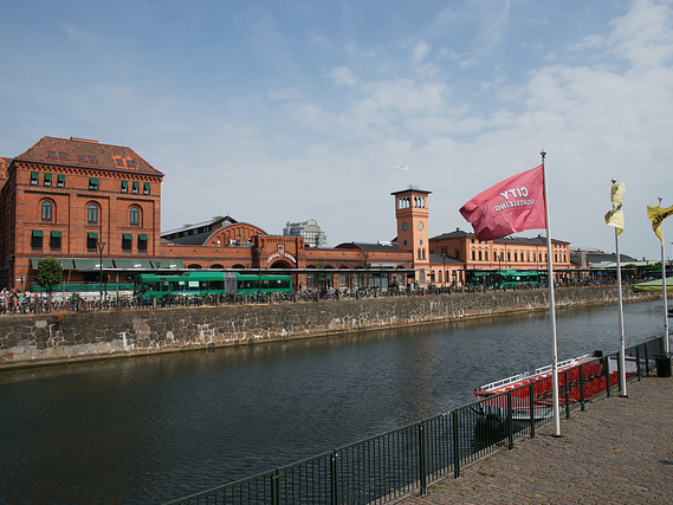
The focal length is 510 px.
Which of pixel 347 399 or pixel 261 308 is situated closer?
pixel 347 399

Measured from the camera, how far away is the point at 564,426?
13.9 metres

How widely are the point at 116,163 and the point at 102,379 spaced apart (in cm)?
3412

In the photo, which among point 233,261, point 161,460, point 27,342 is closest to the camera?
point 161,460

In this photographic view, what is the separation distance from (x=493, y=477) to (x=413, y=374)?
18.5 meters

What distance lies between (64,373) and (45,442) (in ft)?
42.6

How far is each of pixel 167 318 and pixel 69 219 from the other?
22.9 meters

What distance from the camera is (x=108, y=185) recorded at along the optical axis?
5384 cm

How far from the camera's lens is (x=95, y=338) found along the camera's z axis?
3334cm

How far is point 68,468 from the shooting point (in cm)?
1528

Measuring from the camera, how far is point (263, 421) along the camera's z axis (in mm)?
19612

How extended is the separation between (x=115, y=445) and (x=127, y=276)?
1531 inches

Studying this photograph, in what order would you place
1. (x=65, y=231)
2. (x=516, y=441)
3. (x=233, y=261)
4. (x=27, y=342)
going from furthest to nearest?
(x=233, y=261)
(x=65, y=231)
(x=27, y=342)
(x=516, y=441)

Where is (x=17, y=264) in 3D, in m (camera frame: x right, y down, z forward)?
(-31.22, 1.17, 48.85)

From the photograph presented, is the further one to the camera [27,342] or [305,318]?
[305,318]

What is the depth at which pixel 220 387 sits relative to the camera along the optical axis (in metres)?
25.7

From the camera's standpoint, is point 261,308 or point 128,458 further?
point 261,308

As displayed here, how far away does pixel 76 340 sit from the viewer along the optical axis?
3263cm

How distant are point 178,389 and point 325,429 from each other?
1008cm

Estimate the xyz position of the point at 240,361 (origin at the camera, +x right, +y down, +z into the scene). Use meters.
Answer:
(-6.33, 7.19, 33.30)

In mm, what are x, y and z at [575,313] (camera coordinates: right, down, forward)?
(32648, 8425, 69993)

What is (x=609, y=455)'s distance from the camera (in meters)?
11.4

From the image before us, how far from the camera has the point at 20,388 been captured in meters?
25.4
